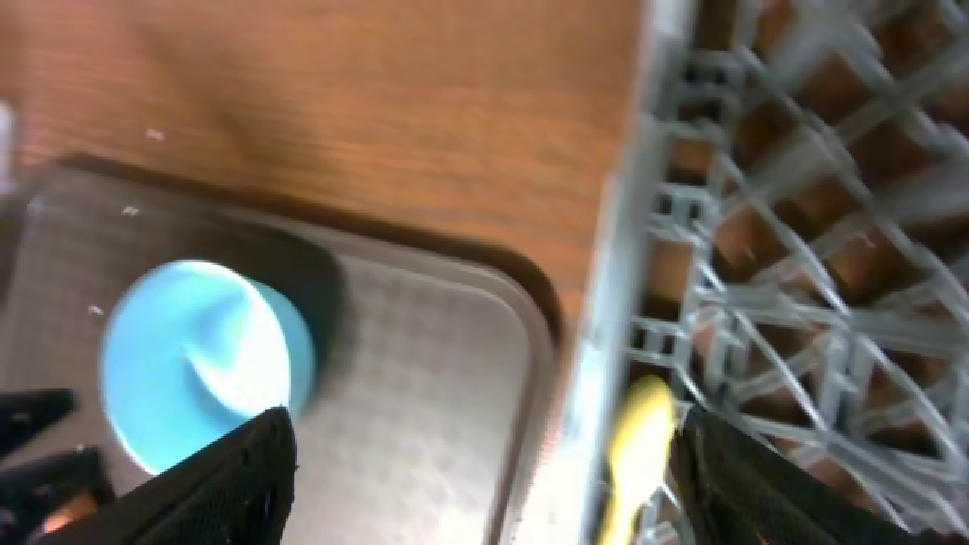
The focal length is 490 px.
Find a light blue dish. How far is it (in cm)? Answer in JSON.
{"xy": [206, 355], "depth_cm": 31.4}
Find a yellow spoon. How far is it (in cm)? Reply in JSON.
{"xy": [647, 415], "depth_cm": 22.1}
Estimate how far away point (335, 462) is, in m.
0.290
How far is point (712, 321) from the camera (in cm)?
23.6
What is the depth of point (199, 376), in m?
0.315
